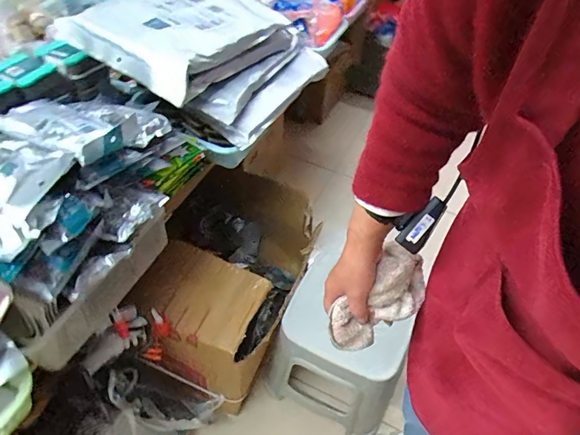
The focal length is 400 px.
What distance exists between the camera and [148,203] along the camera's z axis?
64.7cm

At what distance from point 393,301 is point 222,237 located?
81.9 centimetres

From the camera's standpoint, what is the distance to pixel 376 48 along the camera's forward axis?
180.0cm

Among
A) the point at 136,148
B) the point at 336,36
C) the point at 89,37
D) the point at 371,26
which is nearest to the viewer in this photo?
the point at 136,148

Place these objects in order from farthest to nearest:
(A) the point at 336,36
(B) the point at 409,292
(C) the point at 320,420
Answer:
(A) the point at 336,36, (C) the point at 320,420, (B) the point at 409,292

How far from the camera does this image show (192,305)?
82.6 centimetres

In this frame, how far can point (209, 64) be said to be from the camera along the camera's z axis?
755 mm

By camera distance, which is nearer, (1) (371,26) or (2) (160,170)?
(2) (160,170)

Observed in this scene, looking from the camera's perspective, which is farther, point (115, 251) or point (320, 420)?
point (320, 420)

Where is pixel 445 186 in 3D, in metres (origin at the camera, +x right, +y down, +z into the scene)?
(0.178, -0.035, 0.457)

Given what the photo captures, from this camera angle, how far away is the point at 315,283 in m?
0.890

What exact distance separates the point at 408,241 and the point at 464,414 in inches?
10.07

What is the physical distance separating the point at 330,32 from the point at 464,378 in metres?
0.962

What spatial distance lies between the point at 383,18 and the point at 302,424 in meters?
1.648

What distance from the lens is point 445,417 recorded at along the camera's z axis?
0.548m

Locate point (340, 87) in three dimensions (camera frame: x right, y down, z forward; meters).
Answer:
(0.209, -0.541, 1.686)

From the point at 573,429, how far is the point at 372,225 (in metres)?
0.274

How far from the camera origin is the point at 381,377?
30.46 inches

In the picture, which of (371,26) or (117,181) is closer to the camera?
(117,181)

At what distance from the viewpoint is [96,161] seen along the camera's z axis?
601mm

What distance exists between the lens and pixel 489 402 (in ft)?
1.594

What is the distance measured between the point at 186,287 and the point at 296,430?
18.66 inches

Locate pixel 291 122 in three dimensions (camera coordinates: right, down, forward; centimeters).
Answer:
(0.5, -34.7, 148.3)
